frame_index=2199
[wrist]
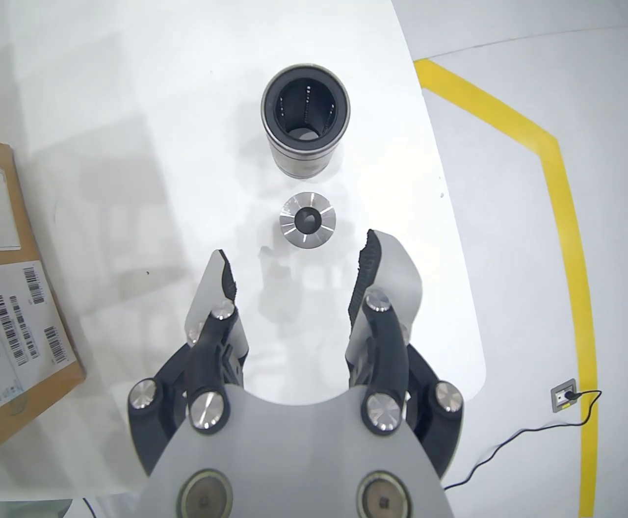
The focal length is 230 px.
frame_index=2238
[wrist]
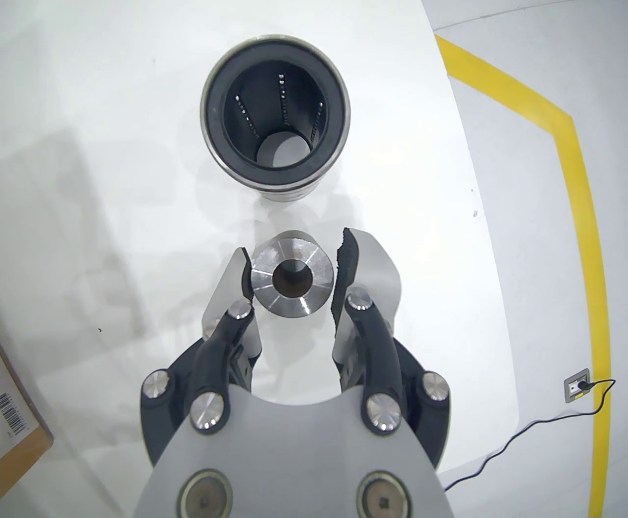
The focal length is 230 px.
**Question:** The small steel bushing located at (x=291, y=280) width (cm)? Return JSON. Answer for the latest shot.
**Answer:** {"value_cm": 4}

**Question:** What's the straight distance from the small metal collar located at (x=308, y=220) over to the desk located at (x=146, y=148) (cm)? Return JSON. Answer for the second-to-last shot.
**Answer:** {"value_cm": 16}

